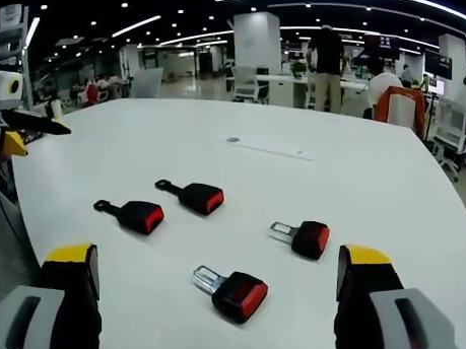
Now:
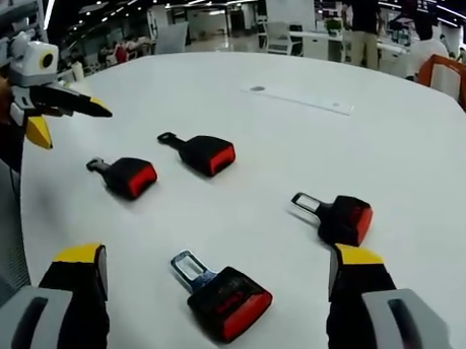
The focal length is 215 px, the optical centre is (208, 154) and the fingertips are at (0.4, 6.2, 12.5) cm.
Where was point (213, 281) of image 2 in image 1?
[226, 282]
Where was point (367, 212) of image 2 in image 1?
[325, 230]
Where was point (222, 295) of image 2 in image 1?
[235, 288]
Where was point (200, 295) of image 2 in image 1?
[220, 291]
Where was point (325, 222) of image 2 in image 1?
[295, 240]
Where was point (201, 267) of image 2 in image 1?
[215, 274]
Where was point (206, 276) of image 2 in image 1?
[220, 280]
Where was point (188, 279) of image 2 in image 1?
[206, 284]
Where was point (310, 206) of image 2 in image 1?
[284, 230]
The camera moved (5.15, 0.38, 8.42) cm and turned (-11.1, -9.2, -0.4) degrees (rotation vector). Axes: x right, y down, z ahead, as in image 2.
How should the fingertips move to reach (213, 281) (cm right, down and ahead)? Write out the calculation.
In image 1: (226, 282)
Lens distortion: too large to triangulate
Estimated depth ≈ 13.9 cm
Right of the camera ≈ 0.4 cm
Down from the camera ≈ 9.4 cm
Offset = (right, down, depth) − fingertips = (0.4, 9.4, 13.9) − (0.4, 6.2, 12.5) = (0.0, 3.2, 1.4) cm
Between the fingers? no
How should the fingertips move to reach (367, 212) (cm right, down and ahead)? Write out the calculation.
In image 1: (325, 230)
Lens distortion: too large to triangulate
Estimated depth ≈ 15.9 cm
Right of the camera ≈ 15.2 cm
Down from the camera ≈ 5.5 cm
Offset = (right, down, depth) − fingertips = (15.2, 5.5, 15.9) − (0.4, 6.2, 12.5) = (14.8, -0.7, 3.4) cm
Between the fingers? no
